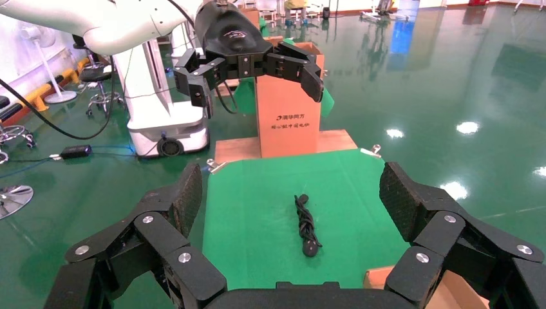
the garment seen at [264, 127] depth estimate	can't see any garment
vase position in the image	no vase in view
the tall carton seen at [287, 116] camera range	94.7 centimeters
